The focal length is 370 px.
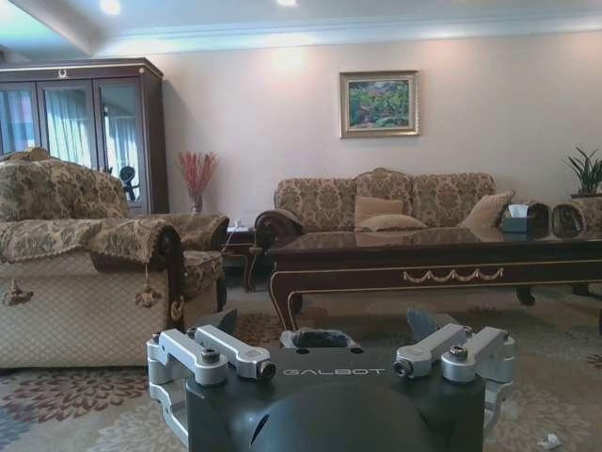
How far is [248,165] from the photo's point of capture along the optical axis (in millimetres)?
3835

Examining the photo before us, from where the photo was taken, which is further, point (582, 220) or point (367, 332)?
point (582, 220)

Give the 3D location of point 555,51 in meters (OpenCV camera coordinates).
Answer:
(2.544, -1.799, 3.683)

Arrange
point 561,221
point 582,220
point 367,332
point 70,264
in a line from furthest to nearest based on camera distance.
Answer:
point 561,221 → point 582,220 → point 367,332 → point 70,264

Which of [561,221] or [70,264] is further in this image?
[561,221]

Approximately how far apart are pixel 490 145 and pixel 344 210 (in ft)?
5.519

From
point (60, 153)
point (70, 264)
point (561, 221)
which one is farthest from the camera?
point (60, 153)

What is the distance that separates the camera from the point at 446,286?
1.697 m

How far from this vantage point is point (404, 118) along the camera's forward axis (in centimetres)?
375.7

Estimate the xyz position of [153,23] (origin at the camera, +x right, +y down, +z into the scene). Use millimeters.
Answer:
(-1465, -2051, 3632)

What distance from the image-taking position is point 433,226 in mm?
3411

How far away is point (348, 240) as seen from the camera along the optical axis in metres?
1.951

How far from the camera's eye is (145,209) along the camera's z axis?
345.9 centimetres

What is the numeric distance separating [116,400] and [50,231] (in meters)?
0.702

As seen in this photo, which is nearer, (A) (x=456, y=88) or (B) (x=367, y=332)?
(B) (x=367, y=332)

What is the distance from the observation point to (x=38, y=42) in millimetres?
3491

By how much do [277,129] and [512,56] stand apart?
247.1 centimetres

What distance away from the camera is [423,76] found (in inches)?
147.01

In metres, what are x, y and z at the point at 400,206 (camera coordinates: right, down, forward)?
(0.916, -0.224, 3.455)

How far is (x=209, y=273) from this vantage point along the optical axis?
77.32 inches

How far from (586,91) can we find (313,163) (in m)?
2.835

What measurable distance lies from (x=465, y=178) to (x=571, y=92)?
1.488 meters

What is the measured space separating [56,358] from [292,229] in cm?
177.2
